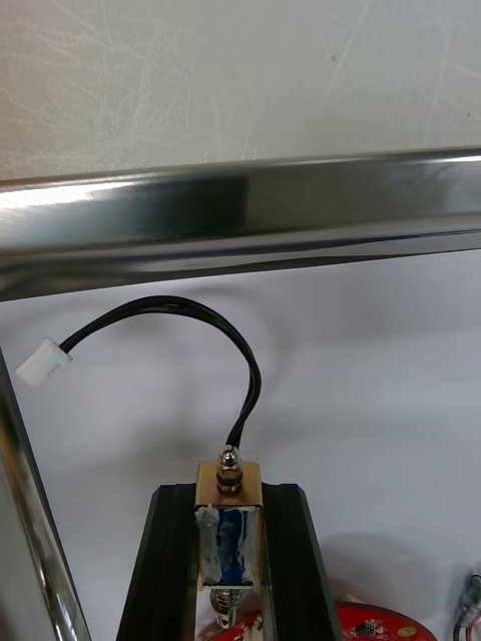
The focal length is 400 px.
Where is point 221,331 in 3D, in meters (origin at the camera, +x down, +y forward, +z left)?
(0.005, 0.102, 0.002)

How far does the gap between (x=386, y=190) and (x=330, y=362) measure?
0.181 ft

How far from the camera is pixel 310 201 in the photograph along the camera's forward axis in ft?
0.223

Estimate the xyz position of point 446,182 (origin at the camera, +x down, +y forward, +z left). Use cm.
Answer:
(-2.3, 7.0, -3.9)

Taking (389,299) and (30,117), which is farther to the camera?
(389,299)

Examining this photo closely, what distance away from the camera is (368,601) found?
0.144 metres

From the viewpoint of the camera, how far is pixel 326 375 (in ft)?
0.369

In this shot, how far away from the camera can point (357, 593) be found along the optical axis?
142mm

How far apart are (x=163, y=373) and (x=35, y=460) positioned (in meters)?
0.044

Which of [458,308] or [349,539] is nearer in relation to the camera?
[458,308]

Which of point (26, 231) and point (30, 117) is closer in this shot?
point (26, 231)

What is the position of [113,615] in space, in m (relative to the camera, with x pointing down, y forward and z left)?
(0.102, 0.131, 0.039)

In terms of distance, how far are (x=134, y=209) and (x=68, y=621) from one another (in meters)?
0.137

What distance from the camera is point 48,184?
0.204ft

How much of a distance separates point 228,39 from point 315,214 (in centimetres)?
4.9

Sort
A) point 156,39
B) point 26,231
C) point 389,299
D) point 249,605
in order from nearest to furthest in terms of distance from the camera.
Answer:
point 26,231, point 156,39, point 389,299, point 249,605

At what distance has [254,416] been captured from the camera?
0.373ft

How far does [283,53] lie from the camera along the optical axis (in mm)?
89

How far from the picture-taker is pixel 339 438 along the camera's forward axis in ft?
0.394

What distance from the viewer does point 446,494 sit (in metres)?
0.133

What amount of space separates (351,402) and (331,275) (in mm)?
40

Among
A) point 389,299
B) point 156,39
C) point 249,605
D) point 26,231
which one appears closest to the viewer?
point 26,231
